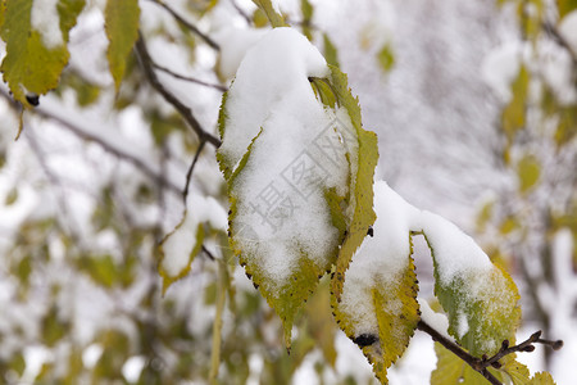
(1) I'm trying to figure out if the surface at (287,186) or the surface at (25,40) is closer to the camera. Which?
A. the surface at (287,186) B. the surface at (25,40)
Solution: A
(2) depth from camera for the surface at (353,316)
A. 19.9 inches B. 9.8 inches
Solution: B
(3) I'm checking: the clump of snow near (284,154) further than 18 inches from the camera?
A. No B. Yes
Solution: A
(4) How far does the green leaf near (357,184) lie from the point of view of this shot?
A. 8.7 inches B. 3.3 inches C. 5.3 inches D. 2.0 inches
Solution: A
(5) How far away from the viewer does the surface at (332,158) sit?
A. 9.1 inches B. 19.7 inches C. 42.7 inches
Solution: A
